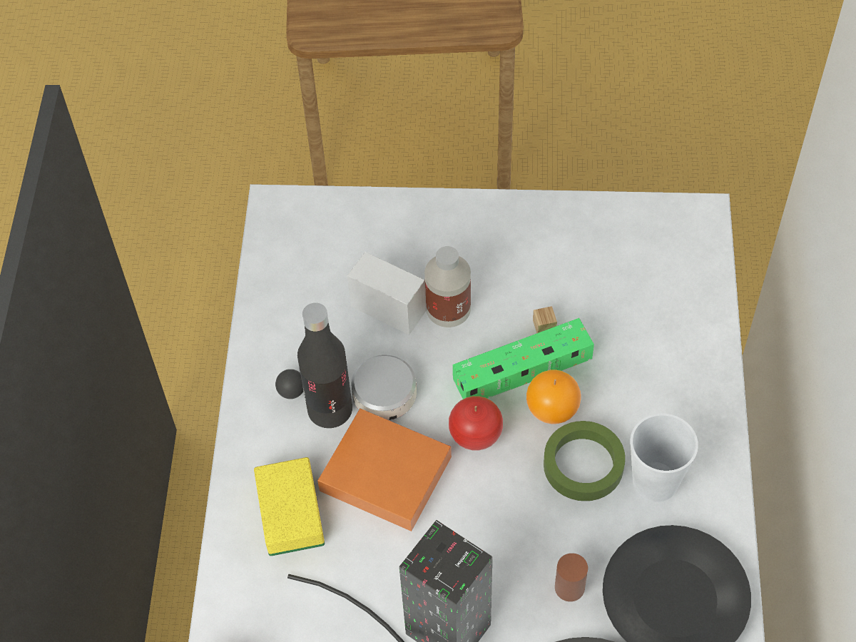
> How far does the cup @ x=663, y=453 lie from the point of view of this shot (meters)? Roughly is fine.
1.9
> Estimate the distance between the camera and the bottle @ x=448, y=288. Report lengths in meters. Roughly is fine.
2.0
> What's farther from the viewpoint: point x=96, y=600 or the ball @ x=289, y=384?
point x=96, y=600
